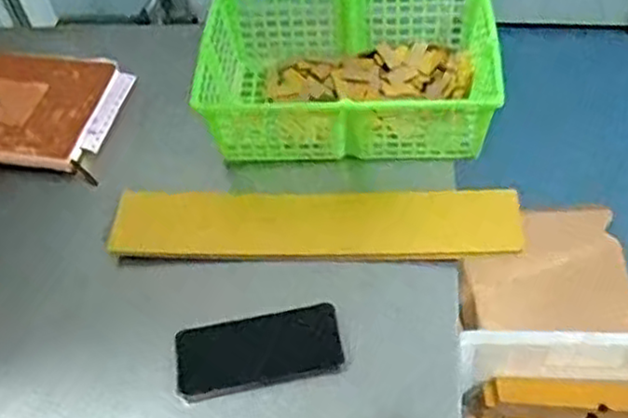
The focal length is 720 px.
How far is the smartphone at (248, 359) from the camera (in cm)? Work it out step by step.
Edges: (176, 368), (340, 336)
True span across the view ~ 16.1 cm
Span in the image = sqrt((340 - 176)**2 + (368 - 336)**2) = 167 px
Depth = focal length * true span / span in the image = 720 * 16.1 / 167 = 69.4 cm
